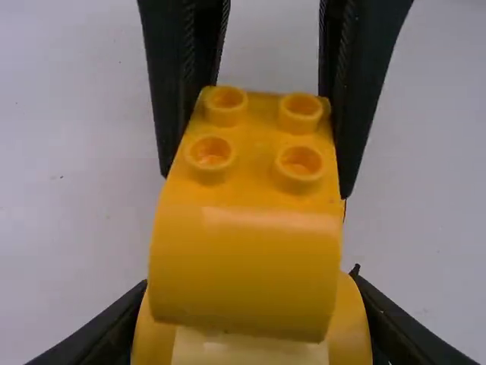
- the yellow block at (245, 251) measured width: 0.031 m.
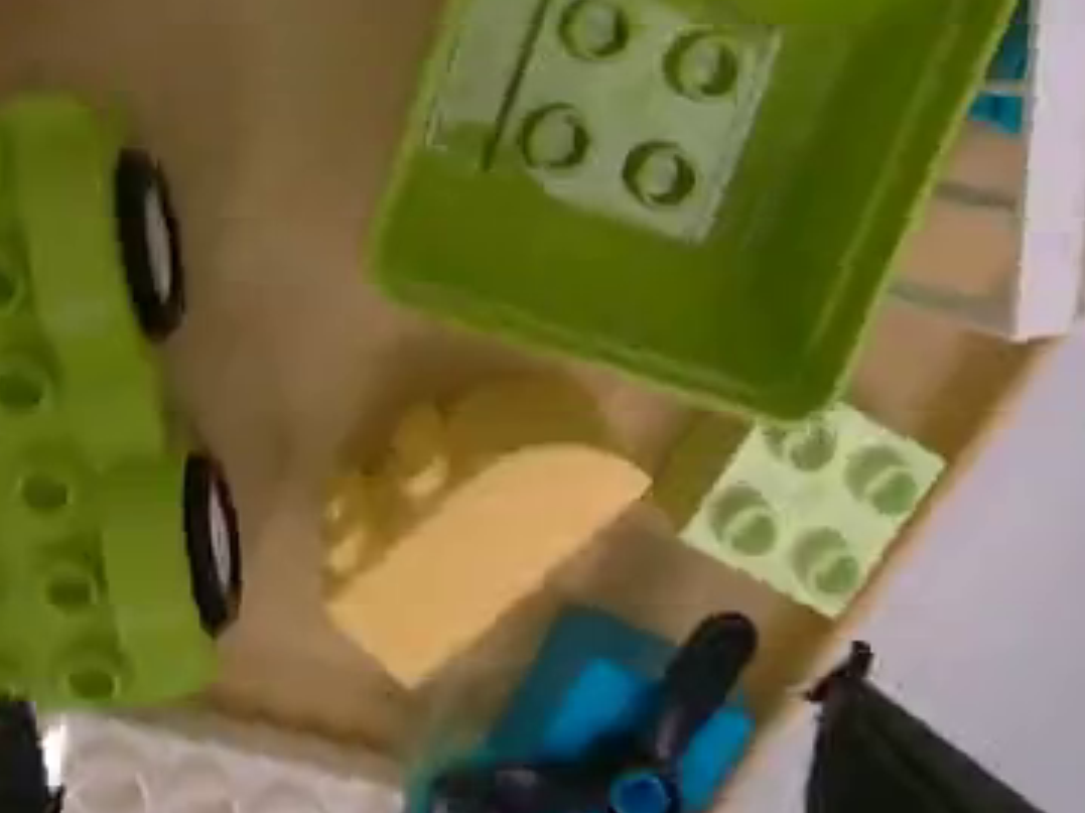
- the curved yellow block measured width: 0.032 m.
